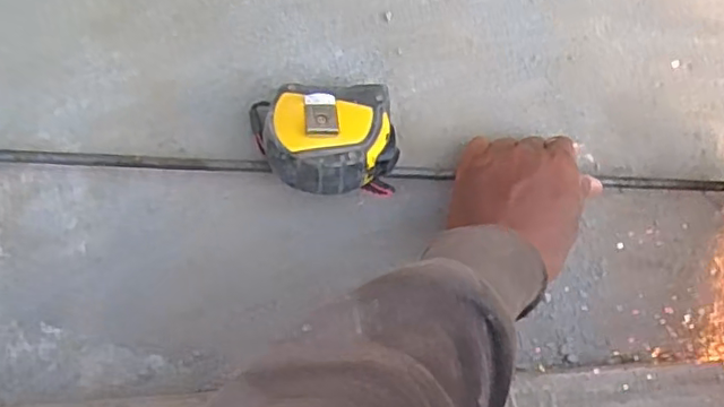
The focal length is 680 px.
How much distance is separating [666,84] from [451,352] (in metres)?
0.304

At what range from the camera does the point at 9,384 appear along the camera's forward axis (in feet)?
1.345

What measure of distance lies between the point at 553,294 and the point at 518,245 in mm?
122

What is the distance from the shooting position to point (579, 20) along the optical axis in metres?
0.484

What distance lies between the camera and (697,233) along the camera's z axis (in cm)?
48.2

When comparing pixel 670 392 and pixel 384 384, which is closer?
pixel 384 384

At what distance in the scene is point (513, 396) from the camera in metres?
0.433

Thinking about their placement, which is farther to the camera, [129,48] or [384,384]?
[129,48]

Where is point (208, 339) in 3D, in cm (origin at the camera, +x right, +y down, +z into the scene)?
(-9.7, 8.6, 43.2)

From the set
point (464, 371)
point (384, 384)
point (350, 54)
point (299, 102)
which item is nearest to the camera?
point (384, 384)

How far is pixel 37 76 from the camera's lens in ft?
1.400

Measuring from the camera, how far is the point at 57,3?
0.428 meters

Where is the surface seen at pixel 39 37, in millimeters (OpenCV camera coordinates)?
(-202, -103, 427)

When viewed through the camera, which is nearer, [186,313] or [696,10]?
[186,313]

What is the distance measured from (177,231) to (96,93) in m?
0.100

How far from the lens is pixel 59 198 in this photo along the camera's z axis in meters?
0.424

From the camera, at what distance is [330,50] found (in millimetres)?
457

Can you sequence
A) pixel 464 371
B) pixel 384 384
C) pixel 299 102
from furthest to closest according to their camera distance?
pixel 299 102, pixel 464 371, pixel 384 384

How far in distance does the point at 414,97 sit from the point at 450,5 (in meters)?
0.072

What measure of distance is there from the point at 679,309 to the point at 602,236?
74 millimetres

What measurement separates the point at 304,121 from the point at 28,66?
180 millimetres

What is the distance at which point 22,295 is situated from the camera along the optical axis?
1.369ft

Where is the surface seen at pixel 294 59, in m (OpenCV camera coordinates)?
(-0.045, -0.095, 0.453)
